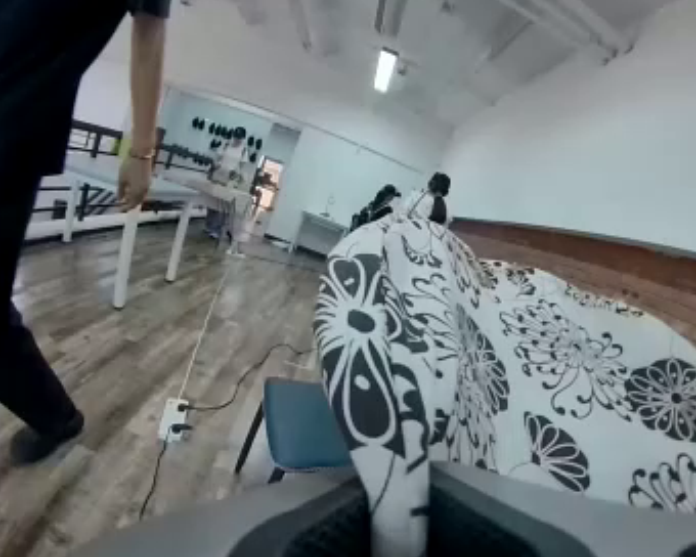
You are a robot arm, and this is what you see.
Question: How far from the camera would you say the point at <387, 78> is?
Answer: Maybe 366cm.

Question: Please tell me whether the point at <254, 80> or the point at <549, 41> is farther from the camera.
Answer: The point at <254, 80> is more distant.

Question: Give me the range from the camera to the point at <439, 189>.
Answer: I'd say 218cm.

